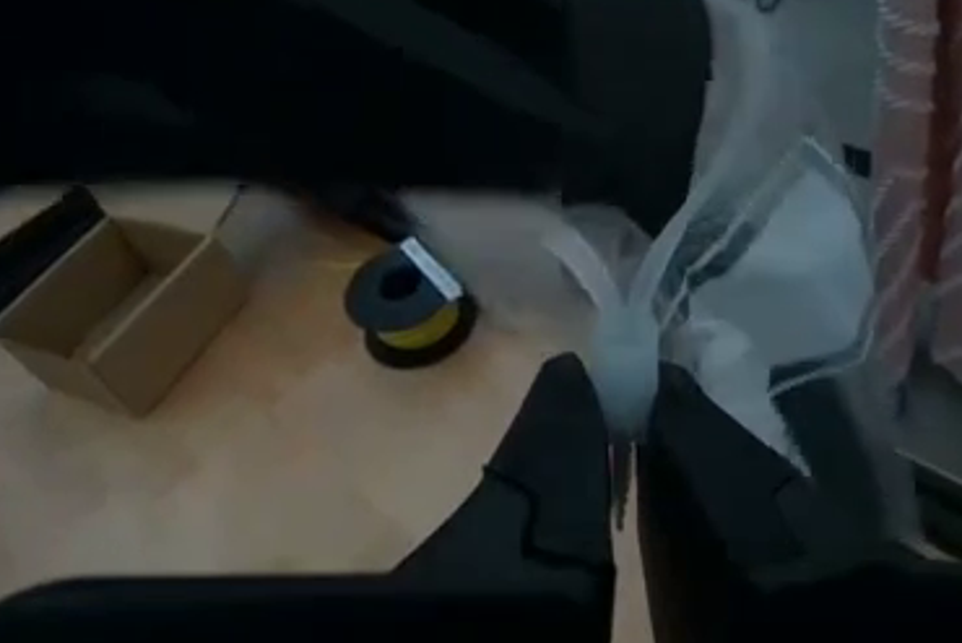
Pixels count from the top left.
How wide is the cardboard box from the gripper's point of view?
(1) 8 centimetres
(2) 12 centimetres
Answer: 2
Guess how far the cardboard box is from the lens.
(1) 102 centimetres
(2) 47 centimetres
Answer: 2
